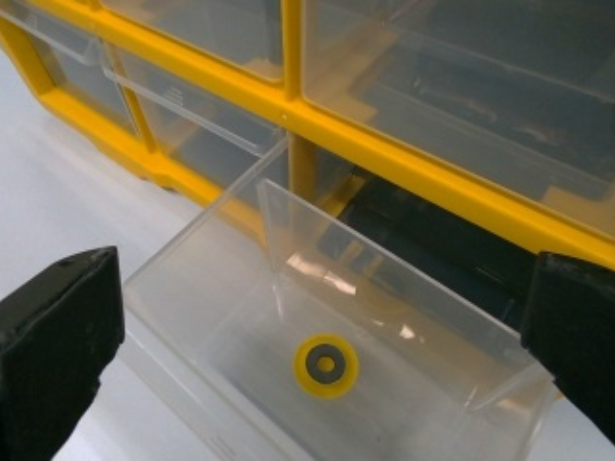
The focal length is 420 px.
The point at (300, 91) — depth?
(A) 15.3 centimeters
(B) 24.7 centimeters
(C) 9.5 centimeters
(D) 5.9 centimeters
A

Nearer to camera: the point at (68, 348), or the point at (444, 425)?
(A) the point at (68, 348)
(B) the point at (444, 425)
A

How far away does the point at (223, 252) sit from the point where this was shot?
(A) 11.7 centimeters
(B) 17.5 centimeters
B

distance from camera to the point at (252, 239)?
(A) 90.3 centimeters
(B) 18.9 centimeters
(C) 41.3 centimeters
B

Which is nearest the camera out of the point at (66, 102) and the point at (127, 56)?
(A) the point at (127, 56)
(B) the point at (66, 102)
A

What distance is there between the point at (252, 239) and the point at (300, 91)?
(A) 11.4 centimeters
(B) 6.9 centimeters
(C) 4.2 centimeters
B

